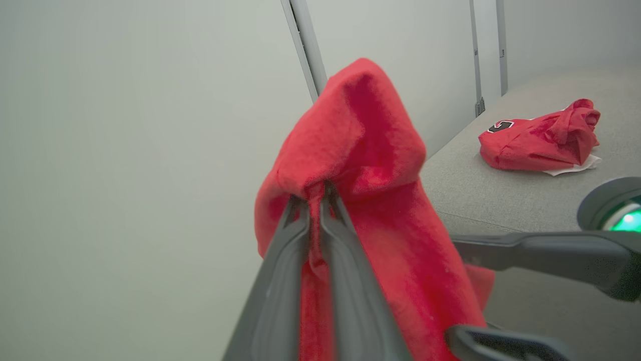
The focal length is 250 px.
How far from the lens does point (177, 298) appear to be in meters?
0.53

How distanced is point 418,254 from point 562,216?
0.41 metres

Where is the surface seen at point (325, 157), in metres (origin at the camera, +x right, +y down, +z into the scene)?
(0.002, -0.005, 0.088)

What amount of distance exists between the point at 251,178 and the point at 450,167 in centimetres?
47.5

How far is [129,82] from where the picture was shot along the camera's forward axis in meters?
0.43

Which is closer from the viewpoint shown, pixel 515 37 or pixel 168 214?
pixel 168 214

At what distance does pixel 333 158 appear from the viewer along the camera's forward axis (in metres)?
0.09

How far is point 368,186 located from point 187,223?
54.0cm

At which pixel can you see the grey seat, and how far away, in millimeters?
(501, 195), 420 millimeters

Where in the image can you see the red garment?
(370, 210)

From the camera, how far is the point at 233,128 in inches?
22.27

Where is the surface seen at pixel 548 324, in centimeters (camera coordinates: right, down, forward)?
(35.5, 23.6, 35.4)

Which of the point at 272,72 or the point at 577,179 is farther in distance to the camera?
the point at 272,72

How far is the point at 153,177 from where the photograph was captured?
18.81 inches

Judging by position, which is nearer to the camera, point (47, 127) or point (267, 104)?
point (47, 127)

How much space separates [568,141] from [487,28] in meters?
1.21

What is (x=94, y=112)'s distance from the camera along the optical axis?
16.11 inches

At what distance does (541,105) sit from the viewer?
65.0 centimetres

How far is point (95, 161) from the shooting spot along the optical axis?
41.8 centimetres
